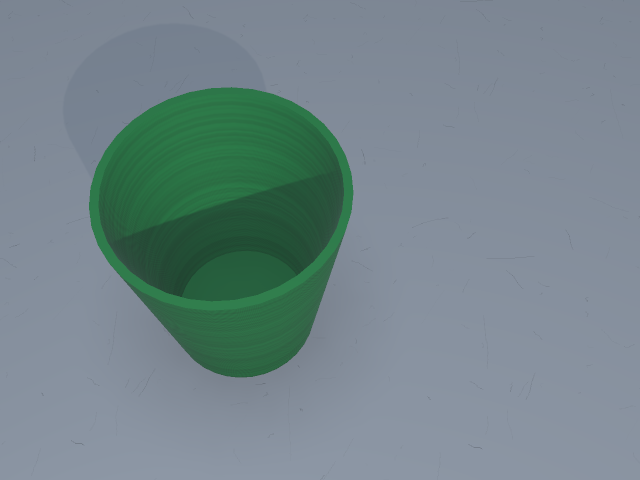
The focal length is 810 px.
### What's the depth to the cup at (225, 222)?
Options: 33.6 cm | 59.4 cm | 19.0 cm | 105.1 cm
33.6 cm

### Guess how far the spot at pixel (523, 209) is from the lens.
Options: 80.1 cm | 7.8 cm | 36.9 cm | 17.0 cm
36.9 cm

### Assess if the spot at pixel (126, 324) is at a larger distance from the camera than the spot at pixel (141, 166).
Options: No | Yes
Yes

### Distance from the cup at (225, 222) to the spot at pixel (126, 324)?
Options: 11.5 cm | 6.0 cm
6.0 cm

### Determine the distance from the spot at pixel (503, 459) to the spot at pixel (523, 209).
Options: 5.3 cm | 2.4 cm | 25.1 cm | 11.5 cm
11.5 cm

